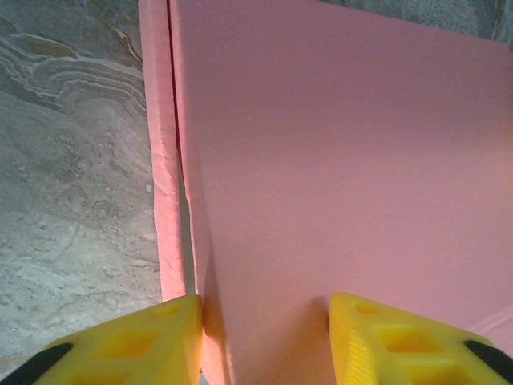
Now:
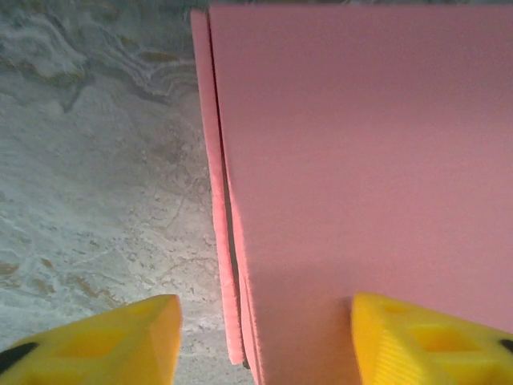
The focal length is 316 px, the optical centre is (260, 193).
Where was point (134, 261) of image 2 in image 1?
[7, 304]
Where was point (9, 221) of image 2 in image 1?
out of view
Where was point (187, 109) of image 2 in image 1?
[85, 118]
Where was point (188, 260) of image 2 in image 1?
[84, 296]
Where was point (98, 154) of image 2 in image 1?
out of view
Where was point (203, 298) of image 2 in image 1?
hidden
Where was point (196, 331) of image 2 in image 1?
hidden
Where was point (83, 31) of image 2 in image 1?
out of view
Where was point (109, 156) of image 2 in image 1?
out of view
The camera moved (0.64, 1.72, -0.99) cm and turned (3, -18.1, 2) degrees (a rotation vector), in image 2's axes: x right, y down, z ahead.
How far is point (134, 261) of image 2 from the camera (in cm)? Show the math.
In image 1: (7, 304)
Lens distortion: small
Without the rotation = (7, 304) rotated by (-3, 18.1, -2) degrees = (142, 309)
Disparity in y = 309 - 261 = 48 px
Pixels from centre = 309 - 193 = 116 px
Depth = (focal length · move down - pixels from centre · move ahead) / disparity = (316 · 1.72 - 116 · (-0.99)) / 48 = (543.52 - (-114.84)) / 48 = 658.36 / 48 = 13.7 cm
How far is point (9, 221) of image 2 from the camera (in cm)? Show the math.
In image 1: out of view, so can't triangulate
Depth by eye ≈ 12.4 cm
